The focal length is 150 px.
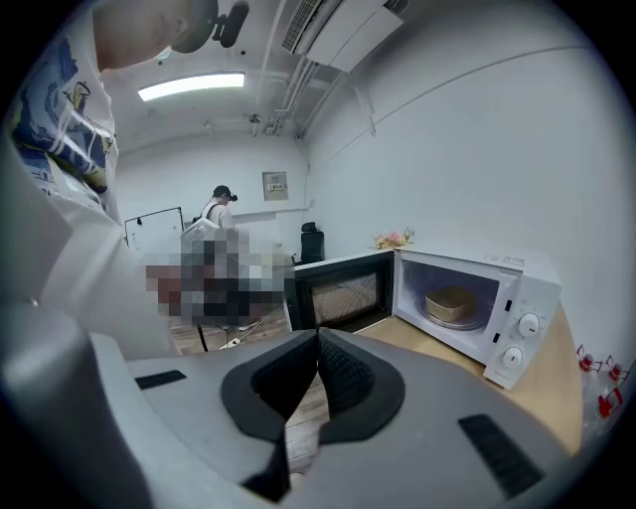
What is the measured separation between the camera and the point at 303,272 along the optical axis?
333mm

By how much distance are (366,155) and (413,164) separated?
0.590 meters

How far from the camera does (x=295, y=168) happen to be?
102.38 inches

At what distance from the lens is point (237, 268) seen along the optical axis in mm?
184

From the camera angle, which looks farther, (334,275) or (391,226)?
(391,226)

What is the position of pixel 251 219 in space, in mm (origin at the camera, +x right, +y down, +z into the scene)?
(-1150, -595, 2430)

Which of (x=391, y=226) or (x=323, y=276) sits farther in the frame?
(x=391, y=226)

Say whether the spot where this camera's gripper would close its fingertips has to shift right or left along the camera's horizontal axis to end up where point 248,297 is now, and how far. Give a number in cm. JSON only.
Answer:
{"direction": "left", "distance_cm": 9.0}

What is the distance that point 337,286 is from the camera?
1.269ft

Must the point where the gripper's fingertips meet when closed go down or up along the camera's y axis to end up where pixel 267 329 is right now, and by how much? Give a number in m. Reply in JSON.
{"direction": "down", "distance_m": 0.776}

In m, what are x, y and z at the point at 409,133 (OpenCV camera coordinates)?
(0.735, -0.972, 0.918)

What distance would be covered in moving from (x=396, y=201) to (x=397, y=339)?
1207 millimetres

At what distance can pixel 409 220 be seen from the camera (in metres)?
1.135

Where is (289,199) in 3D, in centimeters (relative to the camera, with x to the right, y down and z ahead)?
(-53.8, -100.2, 265.3)

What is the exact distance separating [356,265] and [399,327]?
259 millimetres

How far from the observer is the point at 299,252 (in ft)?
9.418

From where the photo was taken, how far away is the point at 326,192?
2.238 meters

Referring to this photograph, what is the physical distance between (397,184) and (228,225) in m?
1.634

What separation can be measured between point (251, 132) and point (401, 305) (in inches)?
128.74

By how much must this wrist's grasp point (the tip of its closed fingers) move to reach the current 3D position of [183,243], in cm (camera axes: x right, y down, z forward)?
(-19.2, -6.9, 7.1)

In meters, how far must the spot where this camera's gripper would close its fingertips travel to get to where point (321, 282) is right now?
0.254

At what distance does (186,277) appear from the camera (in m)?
0.159

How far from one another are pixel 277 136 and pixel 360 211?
7.295 ft

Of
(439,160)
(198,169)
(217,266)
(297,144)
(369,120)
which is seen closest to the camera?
(217,266)

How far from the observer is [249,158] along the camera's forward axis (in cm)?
223.7

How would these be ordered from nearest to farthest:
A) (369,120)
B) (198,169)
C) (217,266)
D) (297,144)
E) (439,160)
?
(217,266) < (439,160) < (369,120) < (198,169) < (297,144)

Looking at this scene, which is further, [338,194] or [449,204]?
[338,194]
